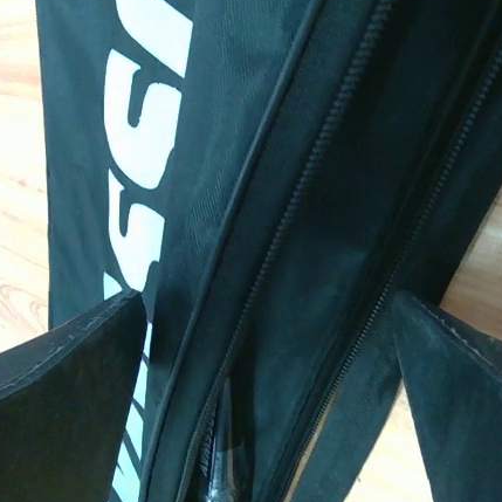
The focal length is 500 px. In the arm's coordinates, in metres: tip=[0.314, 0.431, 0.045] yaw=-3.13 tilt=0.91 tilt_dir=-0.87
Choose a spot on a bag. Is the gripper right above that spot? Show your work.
Bag: pixel (293, 107)
Spot straight below the gripper: (255, 302)
Error right in the image: about 0.024 m
Error up in the image: about 0.055 m
Image right, in the arm's axes = (cos(yaw), sin(yaw)) = (cos(-3.13), sin(-3.13)) = (-1.000, -0.012)
Image up, in the arm's axes = (-sin(yaw), cos(yaw)) = (0.012, -1.000)
Move = error right * image right + error up * image up = 0.024 * (-1.000, -0.012) + 0.055 * (0.012, -1.000) = (-0.023, -0.055) m
Goal = tip + move = (0.314, 0.431) + (-0.023, -0.055) = (0.291, 0.376) m
Length of the move = sqrt((-0.023)^2 + (-0.055)^2) = 0.060 m
Lined up (within 0.02 m)? 0.060 >= 0.02, so no
